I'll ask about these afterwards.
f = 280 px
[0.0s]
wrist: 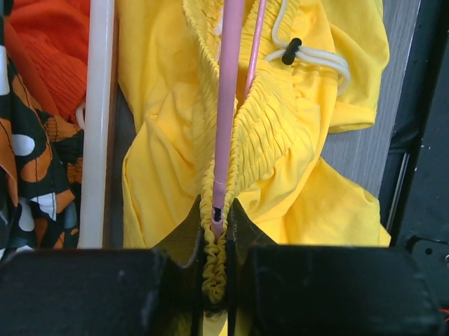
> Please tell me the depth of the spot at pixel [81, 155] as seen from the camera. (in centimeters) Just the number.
17.2
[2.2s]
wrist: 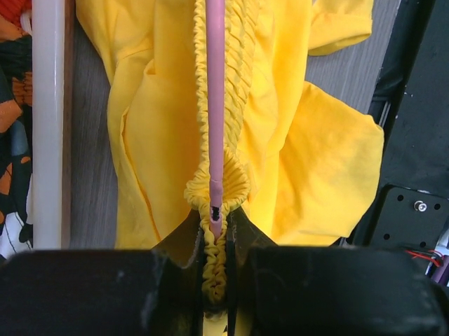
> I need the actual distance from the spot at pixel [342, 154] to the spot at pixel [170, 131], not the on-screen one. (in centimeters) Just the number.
13.0
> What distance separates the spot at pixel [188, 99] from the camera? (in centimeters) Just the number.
17.5
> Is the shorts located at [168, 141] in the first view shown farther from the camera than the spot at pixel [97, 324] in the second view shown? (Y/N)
Y
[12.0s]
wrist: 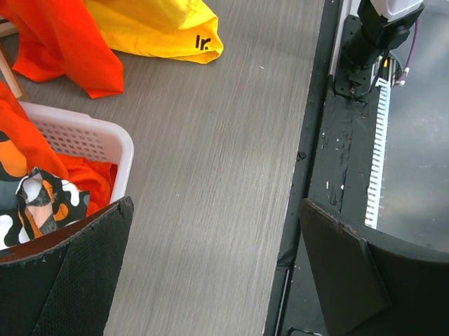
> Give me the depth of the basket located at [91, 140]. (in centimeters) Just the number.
35.5
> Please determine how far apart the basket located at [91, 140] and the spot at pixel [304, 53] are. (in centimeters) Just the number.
42.6
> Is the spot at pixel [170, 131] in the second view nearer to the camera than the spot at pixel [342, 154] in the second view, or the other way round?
spot at pixel [170, 131] in the second view
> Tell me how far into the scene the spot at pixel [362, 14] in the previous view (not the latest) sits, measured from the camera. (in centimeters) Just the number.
20.0
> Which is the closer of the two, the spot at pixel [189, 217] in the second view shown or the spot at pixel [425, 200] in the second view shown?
spot at pixel [189, 217] in the second view shown
